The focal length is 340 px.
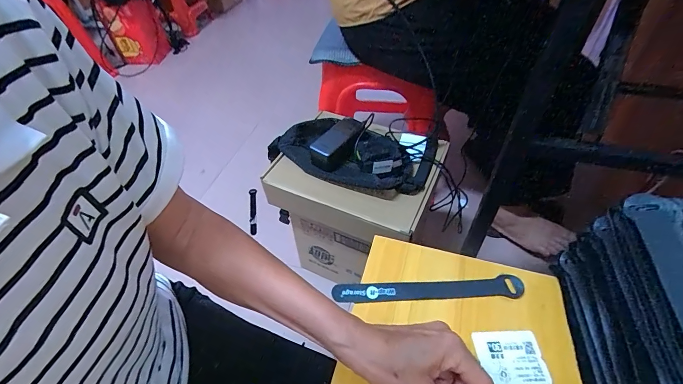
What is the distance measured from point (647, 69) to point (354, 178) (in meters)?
0.464

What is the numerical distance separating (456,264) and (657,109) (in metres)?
0.411

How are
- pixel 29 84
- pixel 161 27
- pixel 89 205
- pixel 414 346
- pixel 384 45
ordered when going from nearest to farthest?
pixel 29 84 → pixel 89 205 → pixel 414 346 → pixel 384 45 → pixel 161 27

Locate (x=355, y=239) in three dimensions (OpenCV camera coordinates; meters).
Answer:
(0.029, 0.101, 0.717)

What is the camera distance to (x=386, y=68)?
0.810m

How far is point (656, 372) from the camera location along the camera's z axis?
24.2cm

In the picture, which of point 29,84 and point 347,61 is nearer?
point 29,84

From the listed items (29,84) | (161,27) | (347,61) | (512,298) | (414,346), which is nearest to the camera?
(29,84)

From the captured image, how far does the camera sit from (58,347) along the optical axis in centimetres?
19.4

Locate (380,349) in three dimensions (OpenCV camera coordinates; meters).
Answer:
(0.030, 0.121, 0.260)

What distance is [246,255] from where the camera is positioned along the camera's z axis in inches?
12.52

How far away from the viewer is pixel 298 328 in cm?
29.8

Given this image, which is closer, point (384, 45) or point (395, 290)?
point (395, 290)

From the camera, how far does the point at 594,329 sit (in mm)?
302

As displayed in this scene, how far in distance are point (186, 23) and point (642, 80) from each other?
2364 mm

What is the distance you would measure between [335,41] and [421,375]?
31.10 inches

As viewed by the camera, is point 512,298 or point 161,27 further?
point 161,27

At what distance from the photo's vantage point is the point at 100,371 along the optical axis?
229 mm

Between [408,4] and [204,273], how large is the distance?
0.636 meters

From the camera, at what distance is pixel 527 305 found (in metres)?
0.348

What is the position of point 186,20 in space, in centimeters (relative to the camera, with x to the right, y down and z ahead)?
(-97.8, -107.6, 212.2)

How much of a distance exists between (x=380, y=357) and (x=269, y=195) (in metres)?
0.526

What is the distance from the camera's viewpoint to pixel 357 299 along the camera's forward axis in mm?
357
